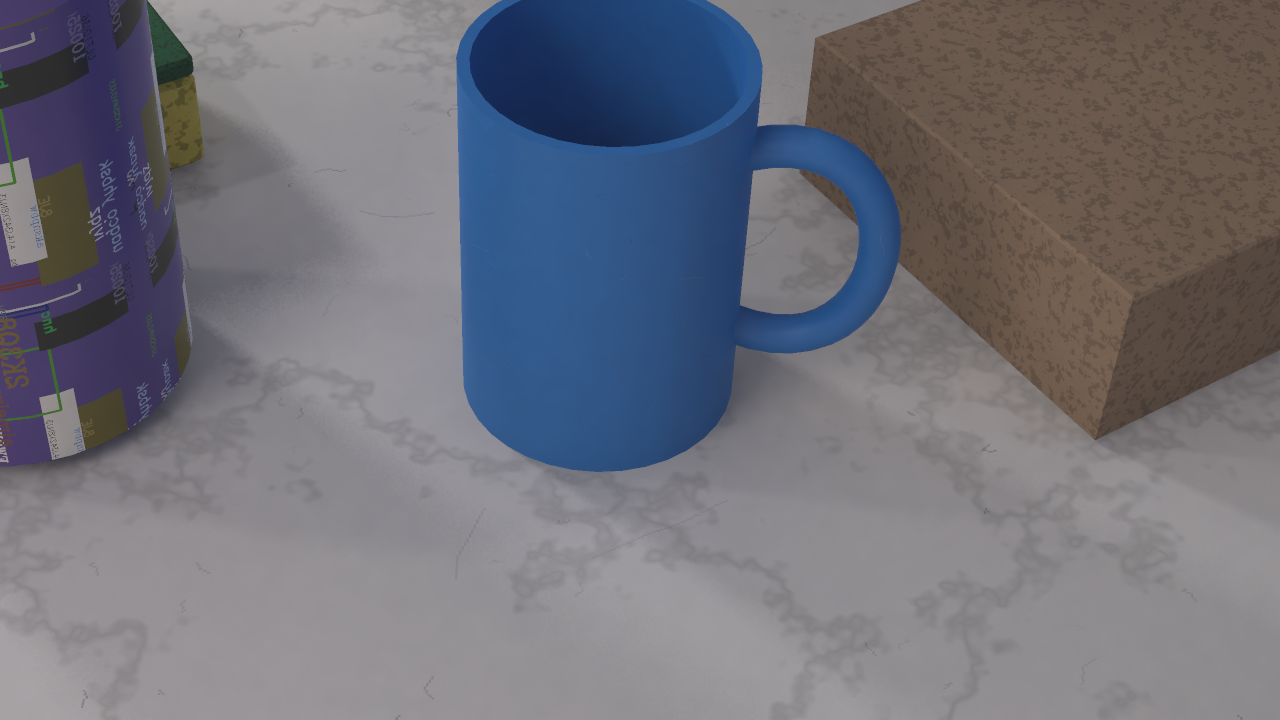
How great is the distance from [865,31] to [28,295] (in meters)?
0.238

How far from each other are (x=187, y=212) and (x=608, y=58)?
0.141m

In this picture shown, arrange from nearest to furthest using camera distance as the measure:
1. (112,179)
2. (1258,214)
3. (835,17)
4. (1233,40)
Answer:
(112,179)
(1258,214)
(1233,40)
(835,17)

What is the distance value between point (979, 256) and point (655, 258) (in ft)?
0.367

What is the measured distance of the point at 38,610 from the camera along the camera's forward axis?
1.579 feet

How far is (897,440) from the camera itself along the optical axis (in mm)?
533

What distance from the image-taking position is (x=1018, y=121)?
55.3cm

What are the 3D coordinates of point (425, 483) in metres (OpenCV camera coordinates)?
(-0.052, 0.030, 0.515)

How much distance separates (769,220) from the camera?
1.952 feet

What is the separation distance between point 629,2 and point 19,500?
0.188 meters

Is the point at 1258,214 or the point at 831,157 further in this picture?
the point at 1258,214

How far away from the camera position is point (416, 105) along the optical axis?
2.060ft

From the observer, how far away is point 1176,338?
20.72 inches

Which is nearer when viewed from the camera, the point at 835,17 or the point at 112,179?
the point at 112,179

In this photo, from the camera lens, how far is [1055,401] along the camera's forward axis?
543 mm

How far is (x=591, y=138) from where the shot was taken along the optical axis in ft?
1.749

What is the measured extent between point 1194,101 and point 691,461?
0.553 ft

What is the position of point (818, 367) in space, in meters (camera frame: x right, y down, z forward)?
(0.047, 0.002, 0.551)

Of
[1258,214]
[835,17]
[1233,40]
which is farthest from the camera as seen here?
[835,17]

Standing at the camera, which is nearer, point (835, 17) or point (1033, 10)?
point (1033, 10)

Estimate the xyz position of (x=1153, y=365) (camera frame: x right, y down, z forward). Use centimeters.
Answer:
(12.8, 0.1, 52.8)

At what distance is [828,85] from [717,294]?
108 mm

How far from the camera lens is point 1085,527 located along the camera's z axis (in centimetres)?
51.4
